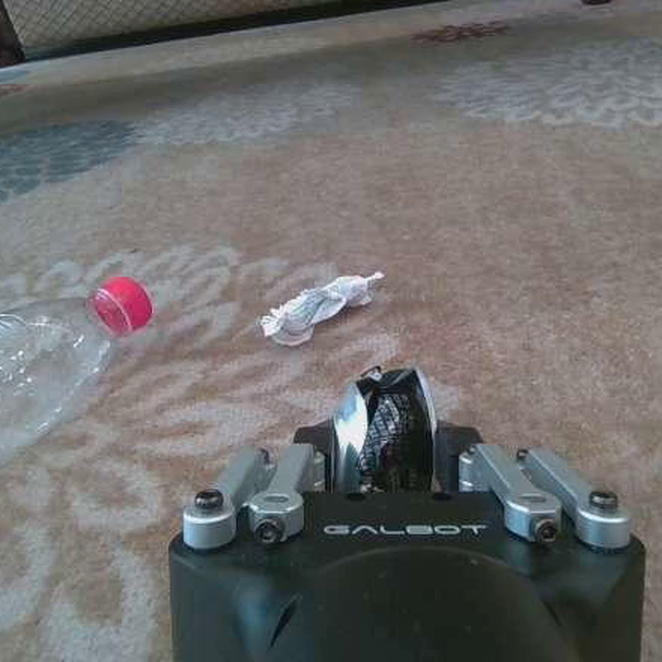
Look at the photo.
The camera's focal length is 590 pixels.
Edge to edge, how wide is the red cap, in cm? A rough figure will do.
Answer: 3
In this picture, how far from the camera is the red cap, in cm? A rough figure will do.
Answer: 33
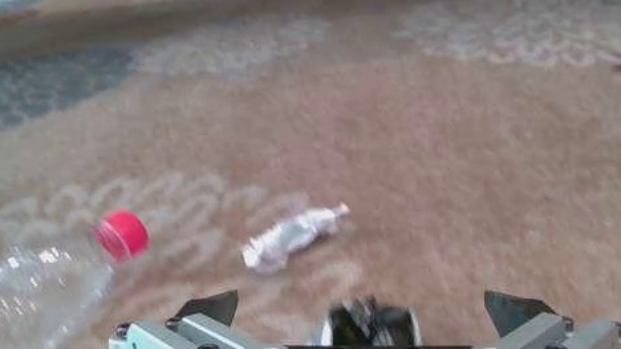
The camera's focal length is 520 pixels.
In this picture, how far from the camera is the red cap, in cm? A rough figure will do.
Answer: 34
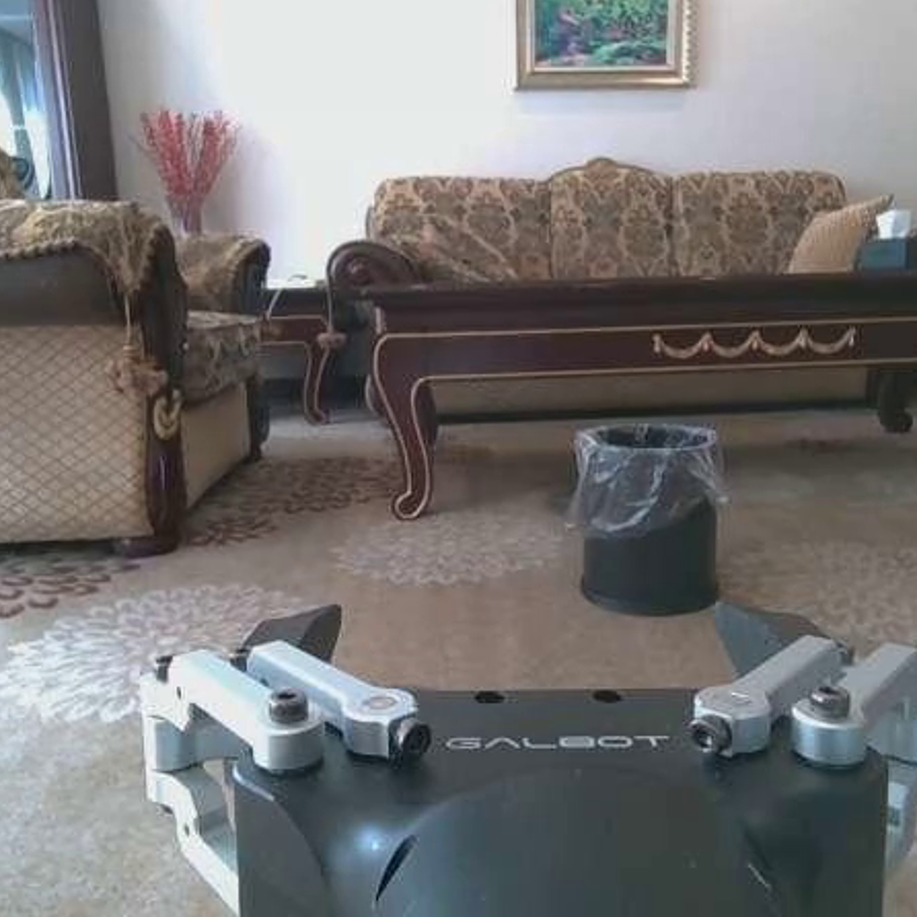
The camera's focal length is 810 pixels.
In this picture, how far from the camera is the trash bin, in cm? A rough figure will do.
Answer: 122
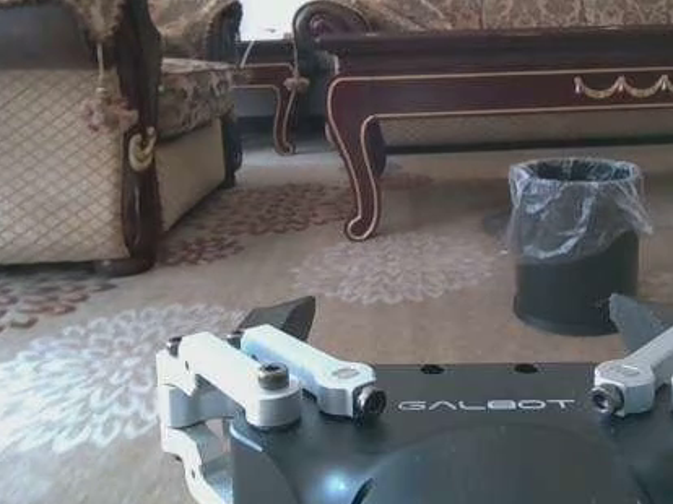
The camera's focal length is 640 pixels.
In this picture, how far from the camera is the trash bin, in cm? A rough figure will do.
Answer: 104
